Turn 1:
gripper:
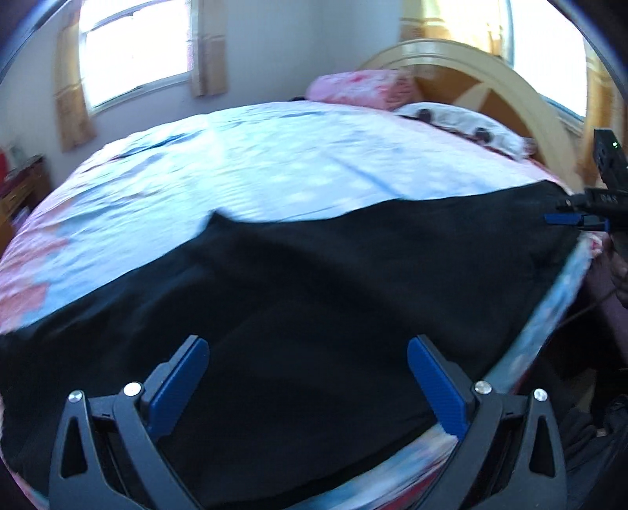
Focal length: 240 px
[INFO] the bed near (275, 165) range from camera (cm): 37.0
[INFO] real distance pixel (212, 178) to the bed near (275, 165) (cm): 10.4
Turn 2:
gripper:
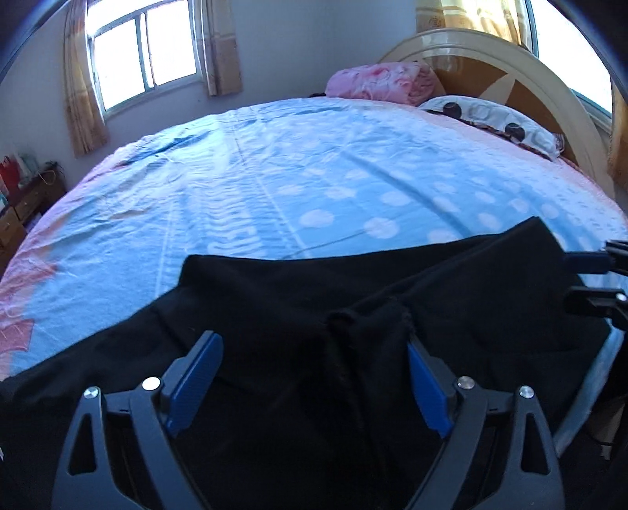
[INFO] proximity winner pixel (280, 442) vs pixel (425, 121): pixel (280, 442)
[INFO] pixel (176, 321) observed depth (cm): 12.2
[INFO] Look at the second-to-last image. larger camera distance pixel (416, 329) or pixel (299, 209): pixel (299, 209)
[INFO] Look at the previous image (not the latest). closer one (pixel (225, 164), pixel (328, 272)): pixel (328, 272)
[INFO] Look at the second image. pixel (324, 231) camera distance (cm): 20.2
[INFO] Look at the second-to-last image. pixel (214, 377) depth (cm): 12.4
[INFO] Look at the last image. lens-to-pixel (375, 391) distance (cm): 9.3
